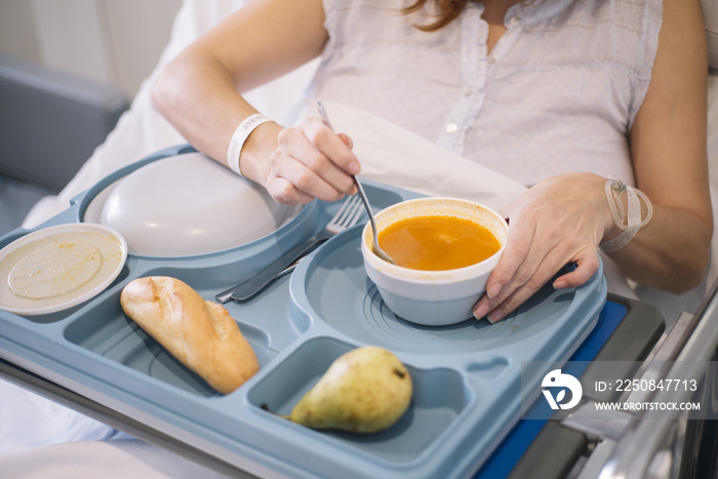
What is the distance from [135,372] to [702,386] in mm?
574

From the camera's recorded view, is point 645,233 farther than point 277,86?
No

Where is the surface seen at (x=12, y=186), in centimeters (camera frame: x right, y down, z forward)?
(-98, -15, 183)

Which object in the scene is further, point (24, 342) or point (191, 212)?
point (191, 212)

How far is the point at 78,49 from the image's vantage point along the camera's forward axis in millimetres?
2711

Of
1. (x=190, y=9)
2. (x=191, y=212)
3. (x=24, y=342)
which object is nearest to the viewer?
(x=24, y=342)

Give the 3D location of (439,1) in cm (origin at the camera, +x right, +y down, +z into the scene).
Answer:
(15, -45, 123)

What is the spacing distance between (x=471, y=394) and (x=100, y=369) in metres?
0.41

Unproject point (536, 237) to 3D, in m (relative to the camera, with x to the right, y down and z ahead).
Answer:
(0.22, 0.00, 0.81)

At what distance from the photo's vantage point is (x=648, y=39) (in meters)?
1.14

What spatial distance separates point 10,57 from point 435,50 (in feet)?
4.34

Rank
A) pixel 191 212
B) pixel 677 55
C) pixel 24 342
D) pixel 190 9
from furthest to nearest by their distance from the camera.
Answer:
pixel 190 9
pixel 677 55
pixel 191 212
pixel 24 342

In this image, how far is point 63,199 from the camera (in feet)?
4.68

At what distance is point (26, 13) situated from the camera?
2.57 m

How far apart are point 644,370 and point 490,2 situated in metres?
0.76

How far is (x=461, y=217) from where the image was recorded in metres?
0.86

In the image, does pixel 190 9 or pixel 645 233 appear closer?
pixel 645 233

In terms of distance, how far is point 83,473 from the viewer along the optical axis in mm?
783

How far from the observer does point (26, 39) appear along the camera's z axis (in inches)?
104

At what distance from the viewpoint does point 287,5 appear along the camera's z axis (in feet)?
4.19

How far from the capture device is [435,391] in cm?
70

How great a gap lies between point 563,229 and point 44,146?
1.56 metres

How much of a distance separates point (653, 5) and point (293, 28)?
2.20ft
